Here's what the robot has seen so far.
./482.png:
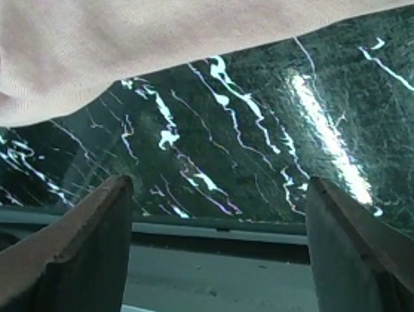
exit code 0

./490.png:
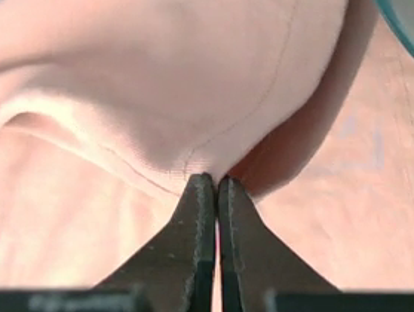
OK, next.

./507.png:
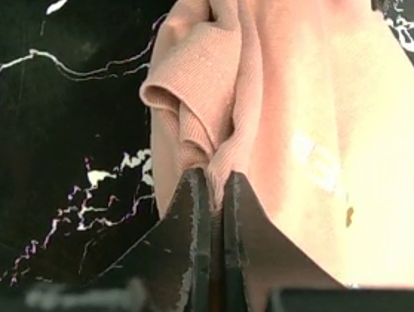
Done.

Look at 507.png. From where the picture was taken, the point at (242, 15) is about 0.211 m away.
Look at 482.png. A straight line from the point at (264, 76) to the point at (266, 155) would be 0.058 m long.
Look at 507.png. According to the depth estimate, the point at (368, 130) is 0.256 m from the camera.
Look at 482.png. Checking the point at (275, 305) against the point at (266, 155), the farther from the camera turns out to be the point at (275, 305).
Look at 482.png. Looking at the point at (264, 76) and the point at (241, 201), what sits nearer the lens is the point at (264, 76).
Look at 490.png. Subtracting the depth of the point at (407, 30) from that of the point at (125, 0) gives 0.096 m.
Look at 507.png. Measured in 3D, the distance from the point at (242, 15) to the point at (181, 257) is 0.138 m.
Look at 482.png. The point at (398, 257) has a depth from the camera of 0.090 m.
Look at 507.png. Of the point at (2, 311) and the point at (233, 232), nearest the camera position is the point at (2, 311).
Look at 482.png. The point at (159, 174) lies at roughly 0.360 m from the camera.
